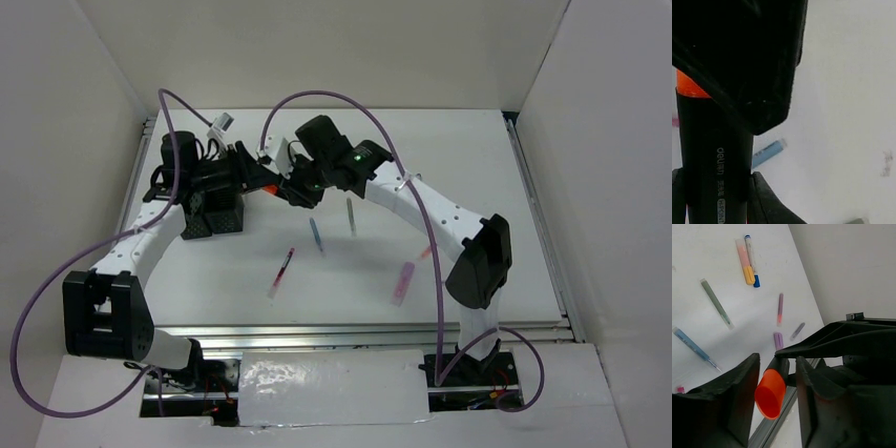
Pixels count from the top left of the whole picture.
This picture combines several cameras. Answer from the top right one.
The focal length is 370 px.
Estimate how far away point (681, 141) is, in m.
0.131
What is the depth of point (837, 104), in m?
0.368
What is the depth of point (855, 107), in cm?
37.0
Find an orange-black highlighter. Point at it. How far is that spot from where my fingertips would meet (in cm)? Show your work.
Where the fingertips would meet: pixel (716, 178), depth ≈ 14.9 cm
Orange-black highlighter: pixel (714, 190), depth ≈ 13.9 cm
Forward = object depth - fingertip depth = 13.9 - 14.9 = -1.0 cm
Right of the fingertips ≈ 0.0 cm
Down from the fingertips ≈ 0.3 cm
Distance = √(forward² + right² + down²) = √((-1.0)² + 0.0² + 0.3²) = 1.0 cm
